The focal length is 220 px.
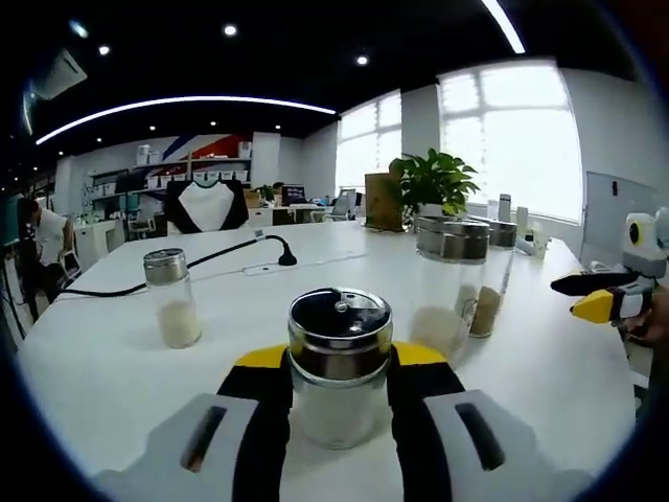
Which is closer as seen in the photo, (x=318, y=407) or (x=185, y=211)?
(x=318, y=407)

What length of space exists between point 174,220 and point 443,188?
3.935 ft

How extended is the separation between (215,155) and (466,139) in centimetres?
487.5

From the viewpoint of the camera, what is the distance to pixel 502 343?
0.557 feet

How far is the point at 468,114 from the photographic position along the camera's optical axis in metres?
1.90

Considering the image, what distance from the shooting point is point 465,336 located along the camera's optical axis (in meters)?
0.14

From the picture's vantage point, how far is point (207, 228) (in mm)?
939

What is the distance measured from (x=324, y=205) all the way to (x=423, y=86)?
7.780 ft

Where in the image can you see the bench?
[125, 365]

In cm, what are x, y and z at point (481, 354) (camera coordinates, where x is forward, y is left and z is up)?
(16.2, -13.4, -10.2)

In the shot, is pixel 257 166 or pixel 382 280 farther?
pixel 257 166

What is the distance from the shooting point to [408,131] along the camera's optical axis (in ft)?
8.71

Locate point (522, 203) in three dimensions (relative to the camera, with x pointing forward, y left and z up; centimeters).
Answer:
(163.2, -182.7, 45.4)

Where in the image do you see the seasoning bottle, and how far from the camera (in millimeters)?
(339, 361), 74 millimeters

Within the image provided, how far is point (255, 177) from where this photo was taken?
457.7 cm

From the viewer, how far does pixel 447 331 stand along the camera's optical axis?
0.13 m

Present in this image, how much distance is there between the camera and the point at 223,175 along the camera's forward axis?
13.663 ft

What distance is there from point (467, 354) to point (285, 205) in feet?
10.33

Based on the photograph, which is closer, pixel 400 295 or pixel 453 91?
pixel 400 295
